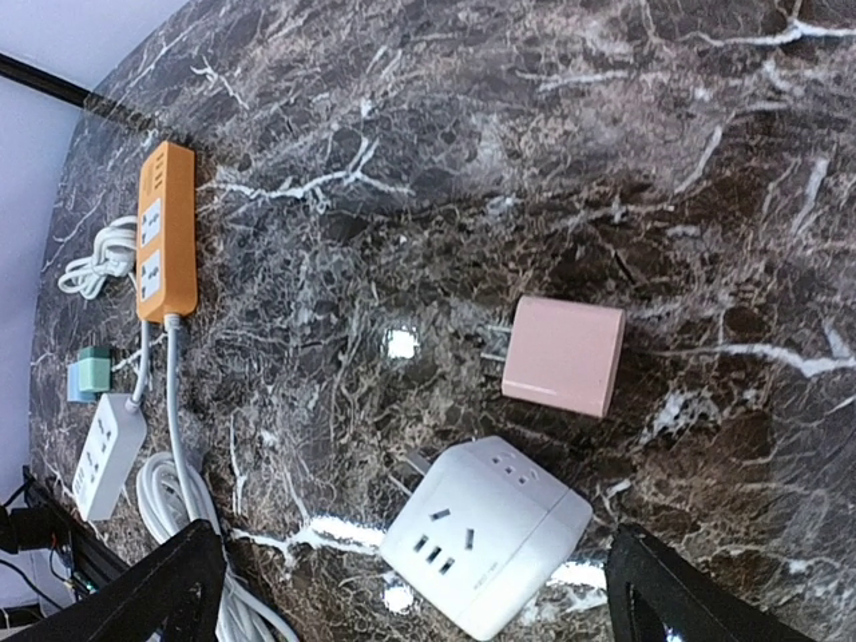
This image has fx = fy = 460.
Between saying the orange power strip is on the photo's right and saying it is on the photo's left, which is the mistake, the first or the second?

The first

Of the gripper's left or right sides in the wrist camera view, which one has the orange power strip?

Left

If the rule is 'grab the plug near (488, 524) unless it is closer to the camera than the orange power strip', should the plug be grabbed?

No

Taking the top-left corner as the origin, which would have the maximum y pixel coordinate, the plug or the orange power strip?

The plug

